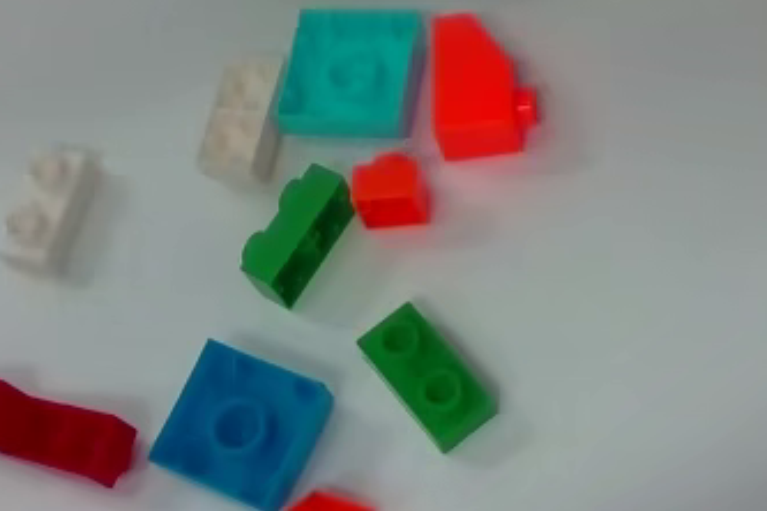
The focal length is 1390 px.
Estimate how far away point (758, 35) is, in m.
0.325
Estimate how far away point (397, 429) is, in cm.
31.2
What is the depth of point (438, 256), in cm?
32.6
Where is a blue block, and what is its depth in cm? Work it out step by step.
Pixel: (247, 422)
Edges: (179, 397), (307, 455)
Apparent span = √((307 − 179)² + (455 − 397)²) = 141 px
Real span ≈ 3.3 cm
Depth = focal length × real span ÷ apparent span = 1390 × 3.3 ÷ 141 = 32.5 cm
